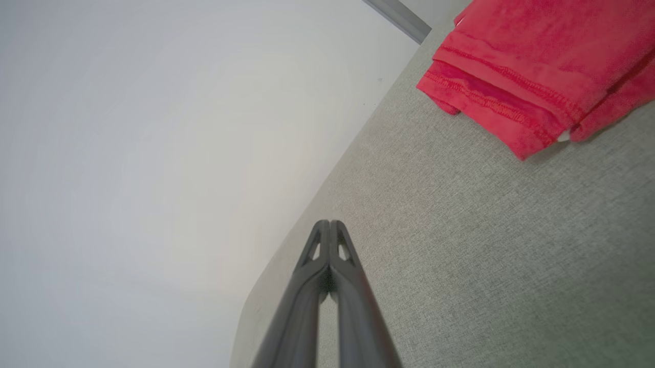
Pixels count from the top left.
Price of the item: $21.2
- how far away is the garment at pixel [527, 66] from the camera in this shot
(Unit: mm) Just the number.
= 155
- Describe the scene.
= A folded red cloth item with stitched seams lies on a grey, textured surface. A plain white area fills the left side, with a grey strip near the top. Grey gripper fingers point into the view from the bottom.
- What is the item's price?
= The item's price is $21.2.
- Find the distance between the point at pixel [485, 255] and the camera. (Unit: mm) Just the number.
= 161
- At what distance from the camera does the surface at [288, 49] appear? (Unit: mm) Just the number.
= 531
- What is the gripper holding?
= The gripper isn't holding anything.
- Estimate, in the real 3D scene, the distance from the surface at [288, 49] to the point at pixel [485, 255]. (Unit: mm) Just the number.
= 529
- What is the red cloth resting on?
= The red cloth is on a grey, textured surface.
